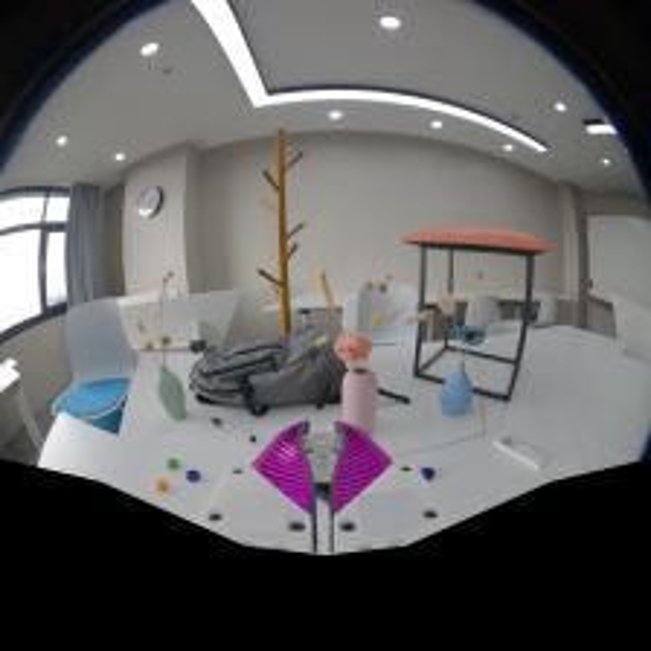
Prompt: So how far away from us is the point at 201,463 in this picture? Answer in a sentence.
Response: From the lens, the point at 201,463 is about 0.426 m away.

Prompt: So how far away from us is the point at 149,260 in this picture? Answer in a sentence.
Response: From the lens, the point at 149,260 is about 2.202 m away.

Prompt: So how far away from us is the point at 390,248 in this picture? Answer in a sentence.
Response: From the lens, the point at 390,248 is about 2.612 m away.

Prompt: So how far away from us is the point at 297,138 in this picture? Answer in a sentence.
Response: From the lens, the point at 297,138 is about 2.272 m away.

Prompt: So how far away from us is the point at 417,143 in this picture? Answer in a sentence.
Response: From the lens, the point at 417,143 is about 2.273 m away.

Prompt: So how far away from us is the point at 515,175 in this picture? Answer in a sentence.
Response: From the lens, the point at 515,175 is about 2.290 m away.

